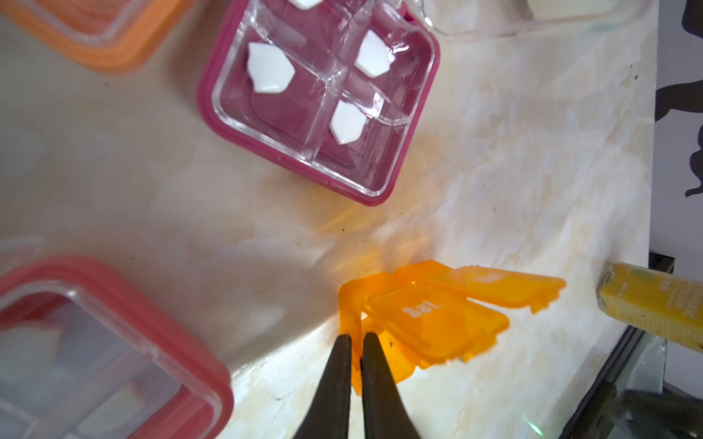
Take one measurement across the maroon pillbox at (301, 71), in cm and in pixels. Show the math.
Real size: about 7.2 cm
Opposite edges: (217, 39), (419, 116)
Apparent size = sqrt((419 - 217)^2 + (116 - 39)^2) = 216 px
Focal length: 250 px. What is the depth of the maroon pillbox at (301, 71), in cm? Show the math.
Distance from the camera = focal length * real size / apparent size = 250 * 7.2 / 216 = 8.3 cm
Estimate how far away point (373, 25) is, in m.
0.09
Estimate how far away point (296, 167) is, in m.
0.08
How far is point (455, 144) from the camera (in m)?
0.13
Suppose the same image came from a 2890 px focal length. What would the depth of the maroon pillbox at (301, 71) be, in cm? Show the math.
Distance from the camera = focal length * real size / apparent size = 2890 * 7.2 / 216 = 96.3 cm
